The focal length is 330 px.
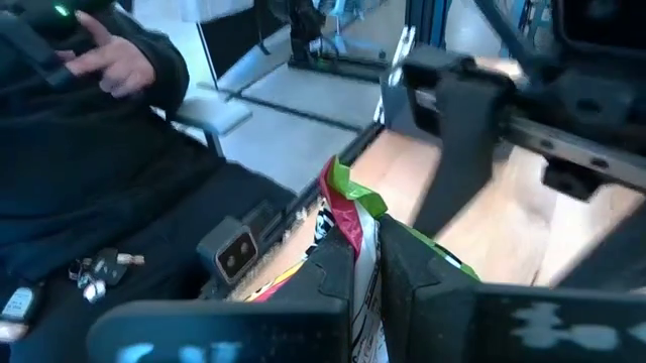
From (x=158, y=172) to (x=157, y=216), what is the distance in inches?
3.20

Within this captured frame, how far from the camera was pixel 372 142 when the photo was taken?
0.486 meters

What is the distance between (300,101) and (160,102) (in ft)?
5.330

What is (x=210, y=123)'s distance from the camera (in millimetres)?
673

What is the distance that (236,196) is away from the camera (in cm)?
58.6

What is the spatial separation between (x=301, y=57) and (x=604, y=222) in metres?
0.559

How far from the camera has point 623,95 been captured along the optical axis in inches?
4.71

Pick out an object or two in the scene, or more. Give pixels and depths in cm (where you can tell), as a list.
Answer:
- dark sleeve [162,73]
- packet [348,212]: 9.2 cm

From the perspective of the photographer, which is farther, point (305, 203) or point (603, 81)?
point (305, 203)

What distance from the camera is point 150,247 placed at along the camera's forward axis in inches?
20.54

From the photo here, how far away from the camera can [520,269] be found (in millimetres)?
309

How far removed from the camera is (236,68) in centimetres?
269.5

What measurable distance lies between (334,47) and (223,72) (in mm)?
2068

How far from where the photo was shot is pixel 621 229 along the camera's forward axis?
106 millimetres

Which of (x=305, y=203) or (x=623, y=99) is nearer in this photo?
(x=623, y=99)

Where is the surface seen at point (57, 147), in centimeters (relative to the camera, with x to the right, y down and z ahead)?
(-39.5, -4.9, 48.6)

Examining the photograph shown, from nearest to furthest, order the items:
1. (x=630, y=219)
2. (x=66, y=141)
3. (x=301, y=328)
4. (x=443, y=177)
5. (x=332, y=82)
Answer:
(x=301, y=328) → (x=630, y=219) → (x=443, y=177) → (x=66, y=141) → (x=332, y=82)

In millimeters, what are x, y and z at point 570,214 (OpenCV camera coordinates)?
(270, 36, 350)
